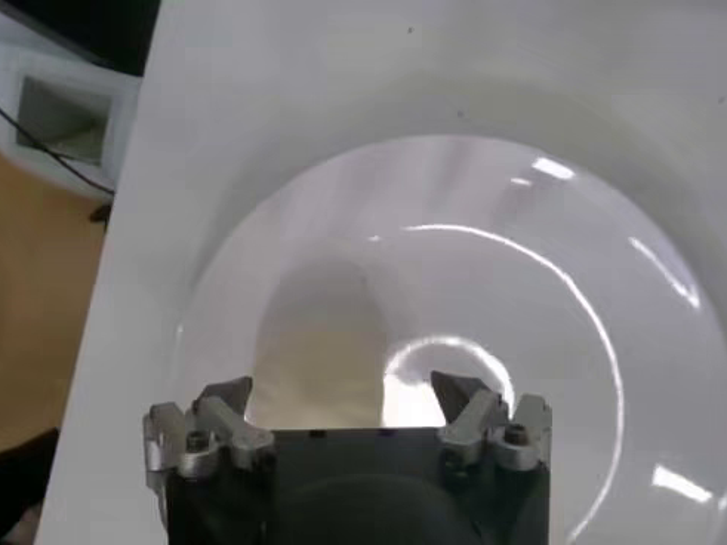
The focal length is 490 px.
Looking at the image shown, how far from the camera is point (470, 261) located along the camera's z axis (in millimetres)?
295

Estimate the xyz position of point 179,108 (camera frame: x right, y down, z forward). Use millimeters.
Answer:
(-117, -104, 304)

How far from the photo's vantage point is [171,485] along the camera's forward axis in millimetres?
133

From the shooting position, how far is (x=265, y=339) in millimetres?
291

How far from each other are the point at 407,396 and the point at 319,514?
0.598 ft

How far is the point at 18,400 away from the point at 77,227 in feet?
1.395

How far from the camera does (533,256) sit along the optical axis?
0.294 metres

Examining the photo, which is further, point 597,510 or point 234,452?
point 597,510

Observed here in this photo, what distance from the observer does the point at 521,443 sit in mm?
151

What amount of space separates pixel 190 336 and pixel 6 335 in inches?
42.23

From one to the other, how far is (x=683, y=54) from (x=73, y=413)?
43.8 centimetres

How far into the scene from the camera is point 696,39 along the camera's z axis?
12.07 inches

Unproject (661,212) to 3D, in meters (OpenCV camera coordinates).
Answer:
(0.178, -0.036, 0.303)

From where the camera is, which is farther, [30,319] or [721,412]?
[30,319]

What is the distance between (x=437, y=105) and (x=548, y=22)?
8.4cm

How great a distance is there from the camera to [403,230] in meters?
0.292

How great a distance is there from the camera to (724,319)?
0.302 meters

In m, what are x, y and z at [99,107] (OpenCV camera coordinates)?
(-0.493, -0.309, 0.880)

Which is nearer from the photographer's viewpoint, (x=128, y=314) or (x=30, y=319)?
(x=128, y=314)

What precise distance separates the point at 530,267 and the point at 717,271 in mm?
112

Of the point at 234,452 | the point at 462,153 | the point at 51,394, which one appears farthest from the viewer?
the point at 51,394

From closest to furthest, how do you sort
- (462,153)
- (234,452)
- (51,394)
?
(234,452), (462,153), (51,394)

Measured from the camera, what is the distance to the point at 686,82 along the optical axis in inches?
12.04
